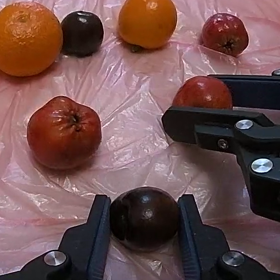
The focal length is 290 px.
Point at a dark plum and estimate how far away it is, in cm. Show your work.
Location: (144, 224)
Edges: (109, 219), (179, 219)
Span in the image = 179 − 109 = 70 px
Actual span ≈ 2.6 cm
Distance = focal length × actual span / span in the image = 290 × 2.6 / 70 = 10.8 cm
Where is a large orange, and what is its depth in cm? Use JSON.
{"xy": [23, 39], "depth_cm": 13.8}
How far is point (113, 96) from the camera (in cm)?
15.6
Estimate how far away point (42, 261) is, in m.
0.074
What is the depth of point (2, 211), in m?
0.103
